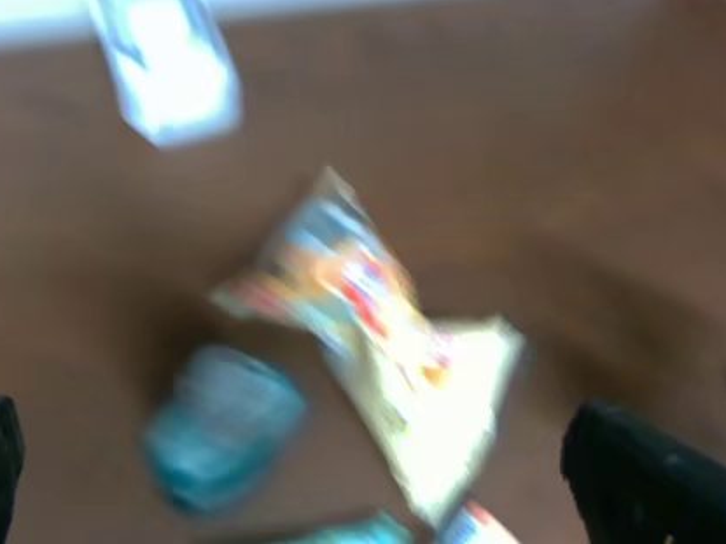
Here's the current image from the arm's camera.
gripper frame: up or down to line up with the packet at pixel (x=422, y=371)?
down

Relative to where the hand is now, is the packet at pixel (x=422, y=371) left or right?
right

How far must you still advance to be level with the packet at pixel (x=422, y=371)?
21.0 centimeters

